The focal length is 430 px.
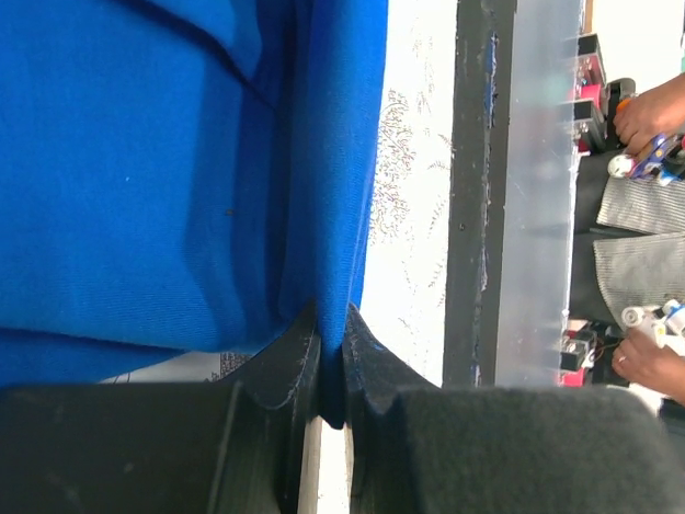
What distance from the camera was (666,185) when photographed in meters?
0.79

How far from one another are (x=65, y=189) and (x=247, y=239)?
0.06m

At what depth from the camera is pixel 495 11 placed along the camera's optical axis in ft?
1.16

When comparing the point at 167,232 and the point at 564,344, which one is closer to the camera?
the point at 167,232

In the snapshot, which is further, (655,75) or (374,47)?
(655,75)

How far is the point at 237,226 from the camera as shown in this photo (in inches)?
5.48

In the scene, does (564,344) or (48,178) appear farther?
(564,344)

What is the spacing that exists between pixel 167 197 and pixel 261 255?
1.55 inches

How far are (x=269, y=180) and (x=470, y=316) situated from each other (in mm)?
241

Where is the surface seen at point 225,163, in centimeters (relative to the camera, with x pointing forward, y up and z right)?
(13.5, 2.9, -3.7)

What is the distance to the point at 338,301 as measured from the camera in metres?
0.12

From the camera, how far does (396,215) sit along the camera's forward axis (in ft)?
0.76

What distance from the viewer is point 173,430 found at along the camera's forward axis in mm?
31

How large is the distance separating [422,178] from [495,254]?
15.8 centimetres

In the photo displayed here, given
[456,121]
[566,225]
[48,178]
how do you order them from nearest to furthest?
[48,178], [456,121], [566,225]

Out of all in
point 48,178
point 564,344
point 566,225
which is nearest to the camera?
point 48,178

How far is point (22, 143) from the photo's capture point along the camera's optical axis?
0.297 ft

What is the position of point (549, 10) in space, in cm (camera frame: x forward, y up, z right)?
(51.8, 29.8, 25.0)

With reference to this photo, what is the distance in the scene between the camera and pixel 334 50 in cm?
11.2

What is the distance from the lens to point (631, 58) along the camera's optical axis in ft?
5.97

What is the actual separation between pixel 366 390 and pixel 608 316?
96.8 centimetres

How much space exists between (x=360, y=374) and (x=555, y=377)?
70.0 cm

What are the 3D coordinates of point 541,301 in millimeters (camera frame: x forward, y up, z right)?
(557, -58, 258)
